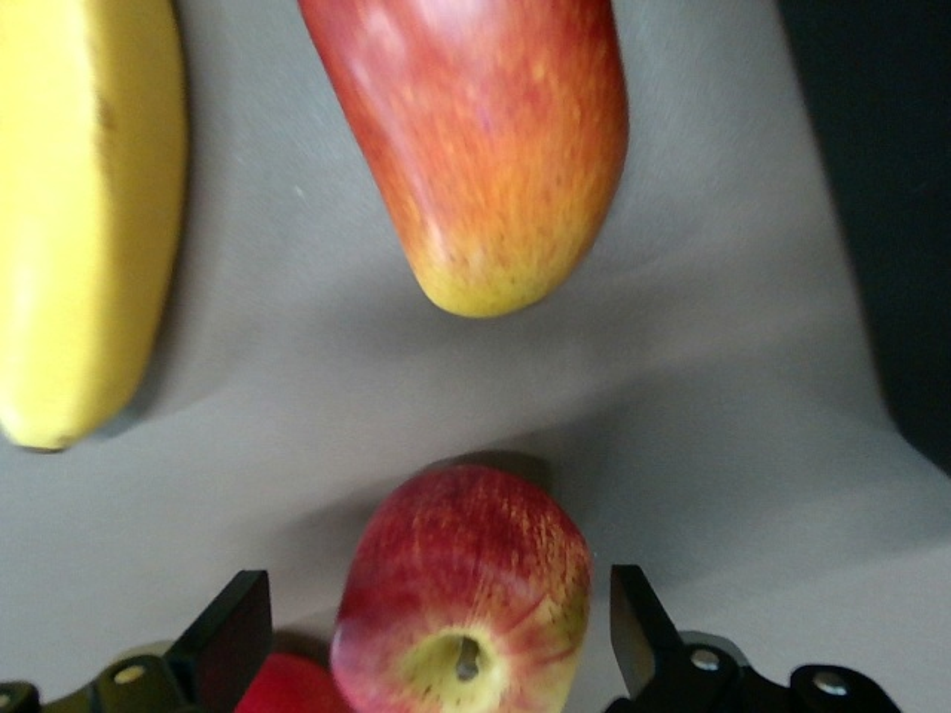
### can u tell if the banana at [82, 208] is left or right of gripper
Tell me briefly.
Horizontally, the banana at [82, 208] is offset from the gripper to the left.

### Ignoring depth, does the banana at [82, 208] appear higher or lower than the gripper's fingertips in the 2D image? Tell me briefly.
In the 2D image, the banana at [82, 208] appears higher than the gripper's fingertips.

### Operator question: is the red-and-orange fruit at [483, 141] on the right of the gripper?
Yes.

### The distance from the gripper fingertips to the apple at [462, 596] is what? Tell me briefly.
Right now, the apple at [462, 596] is 31 mm from the gripper tips.

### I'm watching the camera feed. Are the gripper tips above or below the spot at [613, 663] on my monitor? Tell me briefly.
The gripper tips appear above the spot at [613, 663] in the photo.

